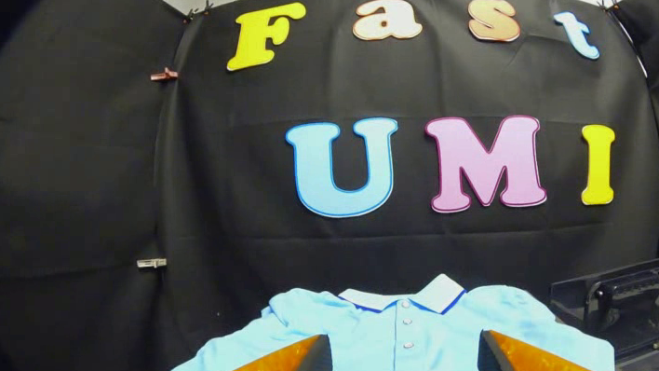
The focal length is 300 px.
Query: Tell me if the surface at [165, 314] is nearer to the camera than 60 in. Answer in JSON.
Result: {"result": true}
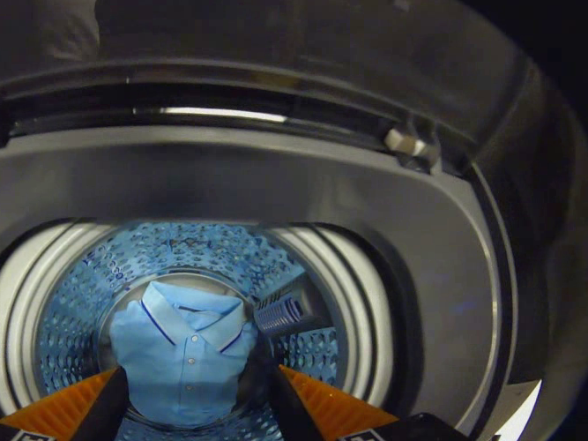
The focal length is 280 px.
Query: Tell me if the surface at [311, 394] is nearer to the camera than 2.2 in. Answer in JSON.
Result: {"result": false}
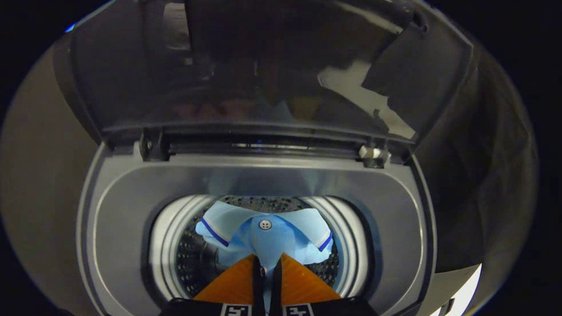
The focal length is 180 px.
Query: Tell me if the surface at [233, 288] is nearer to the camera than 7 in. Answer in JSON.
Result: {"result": true}
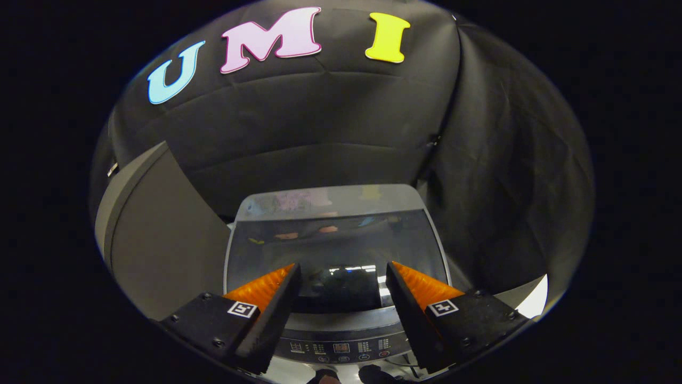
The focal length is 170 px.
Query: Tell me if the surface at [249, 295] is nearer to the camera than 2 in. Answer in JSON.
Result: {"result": false}
